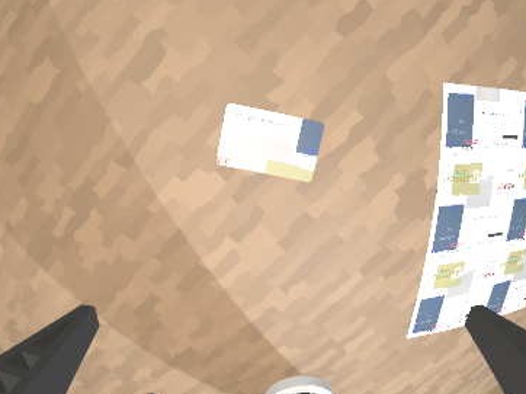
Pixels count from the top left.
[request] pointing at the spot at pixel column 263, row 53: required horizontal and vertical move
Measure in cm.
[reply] 0.5 cm left and 8.8 cm up.
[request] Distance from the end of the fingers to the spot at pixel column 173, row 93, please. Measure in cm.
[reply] About 23.9 cm.
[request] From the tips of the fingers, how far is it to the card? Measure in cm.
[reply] About 21.9 cm.
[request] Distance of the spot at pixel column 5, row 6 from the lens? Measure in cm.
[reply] About 24.9 cm.
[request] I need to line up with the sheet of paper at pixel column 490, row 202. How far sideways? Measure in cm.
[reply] 24.9 cm right.
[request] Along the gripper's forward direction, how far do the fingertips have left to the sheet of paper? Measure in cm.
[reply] About 22.5 cm.
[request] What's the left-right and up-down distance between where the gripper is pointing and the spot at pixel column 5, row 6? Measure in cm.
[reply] 27.1 cm left and 16.2 cm up.
